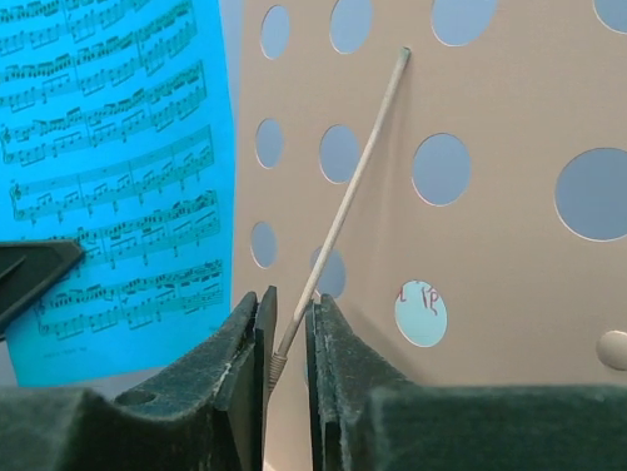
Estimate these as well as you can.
Operator: The surface at 489,219 from the surface at 79,340, distance in inches?
Robot: 11.8 inches.
Operator: The surface at 391,347 from the surface at 334,25, distance in inches?
Robot: 4.1 inches.
Operator: The surface at 561,368 from the surface at 178,72, distance in inches?
Robot: 11.5 inches.
Operator: The surface at 178,72 is how far from the camera in inches?
Robot: 12.7 inches.
